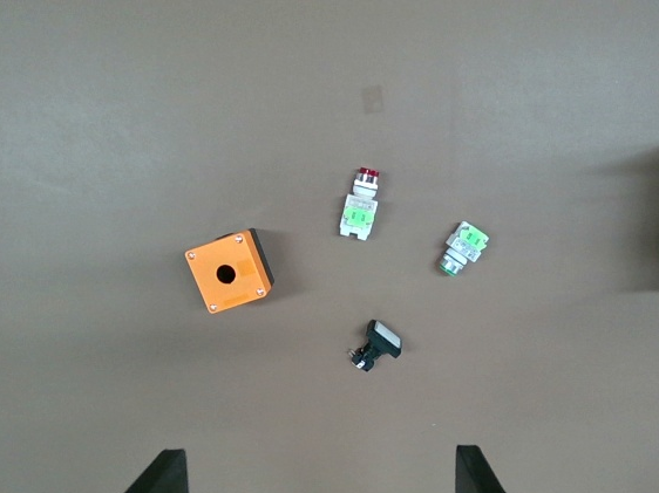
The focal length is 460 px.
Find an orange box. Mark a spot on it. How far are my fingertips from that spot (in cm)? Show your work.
Where the fingertips would meet: at (324, 457), depth ≈ 16.4 cm
Orange box: at (230, 269), depth ≈ 52.7 cm
Forward = object depth − fingertip depth = 52.7 − 16.4 = 36.3 cm
Right of the fingertips ≈ -13.2 cm
Down from the fingertips ≈ -8.1 cm
Total distance = √(forward² + right² + down²) = √(36.3² + (-13.2)² + (-8.1)²) = 39.5 cm
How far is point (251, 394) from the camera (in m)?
0.618
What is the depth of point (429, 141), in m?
0.543
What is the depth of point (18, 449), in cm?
63.2
